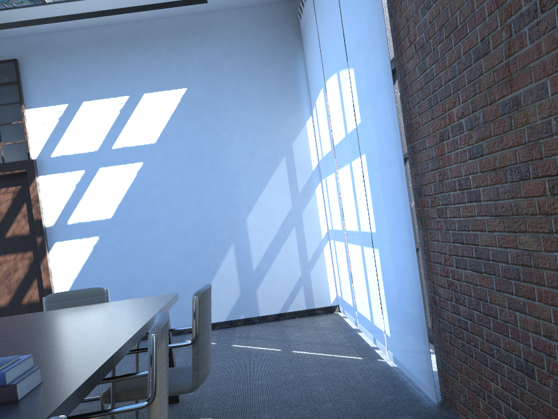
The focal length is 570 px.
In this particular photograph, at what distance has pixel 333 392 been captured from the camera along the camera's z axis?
4.07 m

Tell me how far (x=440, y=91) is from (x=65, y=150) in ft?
18.1

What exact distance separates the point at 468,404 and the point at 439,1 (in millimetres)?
2097

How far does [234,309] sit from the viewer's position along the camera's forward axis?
7.24m

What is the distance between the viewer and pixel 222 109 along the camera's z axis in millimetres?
7296

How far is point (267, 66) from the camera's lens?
7.34 metres

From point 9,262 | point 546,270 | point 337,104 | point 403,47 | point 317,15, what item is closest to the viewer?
point 546,270

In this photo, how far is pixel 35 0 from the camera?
6.30m

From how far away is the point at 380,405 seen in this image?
3.67 meters

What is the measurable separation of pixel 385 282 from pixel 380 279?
0.57ft

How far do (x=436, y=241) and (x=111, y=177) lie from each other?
4959mm

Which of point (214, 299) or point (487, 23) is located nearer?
point (487, 23)

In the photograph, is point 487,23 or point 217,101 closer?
point 487,23

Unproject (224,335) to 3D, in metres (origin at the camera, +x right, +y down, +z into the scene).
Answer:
(-0.65, 1.50, 6.80)

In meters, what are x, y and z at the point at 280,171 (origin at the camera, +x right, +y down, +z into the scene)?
(0.02, -0.48, 7.31)

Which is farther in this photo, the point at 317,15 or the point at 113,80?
the point at 113,80

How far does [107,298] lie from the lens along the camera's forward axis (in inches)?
187

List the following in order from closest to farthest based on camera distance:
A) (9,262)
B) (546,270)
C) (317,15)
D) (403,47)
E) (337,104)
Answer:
(546,270) < (403,47) < (337,104) < (317,15) < (9,262)

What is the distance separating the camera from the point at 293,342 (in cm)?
589

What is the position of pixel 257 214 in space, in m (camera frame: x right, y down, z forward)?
(-0.27, 0.06, 7.28)

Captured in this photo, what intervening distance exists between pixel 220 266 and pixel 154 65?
2677mm

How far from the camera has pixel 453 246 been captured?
3030 mm

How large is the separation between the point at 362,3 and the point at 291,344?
3359 mm
